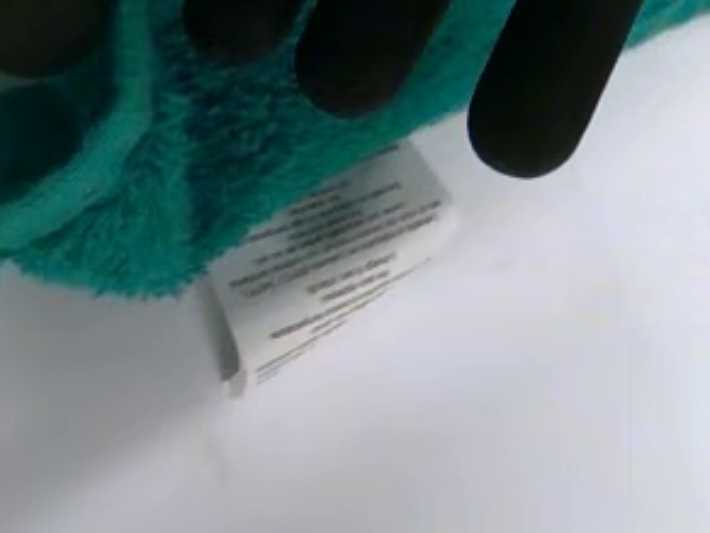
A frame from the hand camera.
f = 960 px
depth of the spot at (x=244, y=337): 17.3 cm
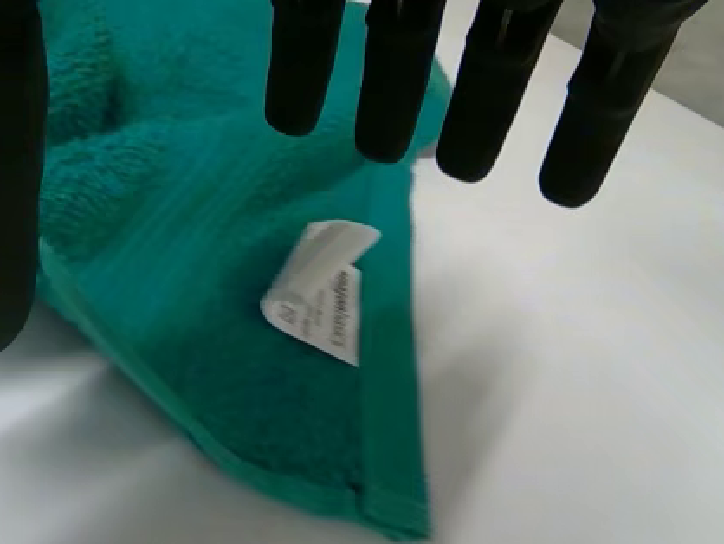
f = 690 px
depth of the spot at (x=168, y=336): 16.8 cm
